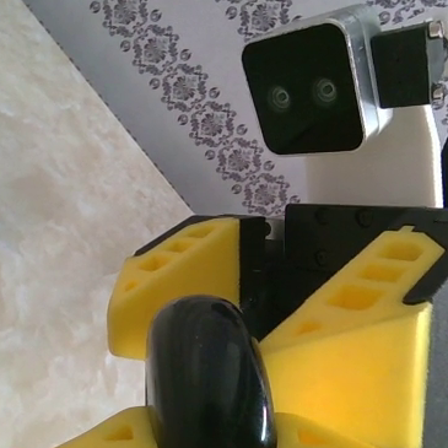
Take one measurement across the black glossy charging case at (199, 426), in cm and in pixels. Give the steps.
Physical span ≈ 1.9 cm
Endpoints: (154, 432), (272, 418)
Span in the image = sqrt((272 - 154)^2 + (432 - 418)^2) = 119 px
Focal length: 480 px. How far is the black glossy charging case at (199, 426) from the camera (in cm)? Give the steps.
Distance from the camera = focal length * physical span / span in the image = 480 * 1.9 / 119 = 7.7 cm
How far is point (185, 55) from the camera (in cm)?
61.7
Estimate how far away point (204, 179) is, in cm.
67.9
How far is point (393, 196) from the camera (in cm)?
16.9
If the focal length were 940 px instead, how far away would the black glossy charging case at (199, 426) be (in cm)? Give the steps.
Distance from the camera = focal length * physical span / span in the image = 940 * 1.9 / 119 = 15.0 cm
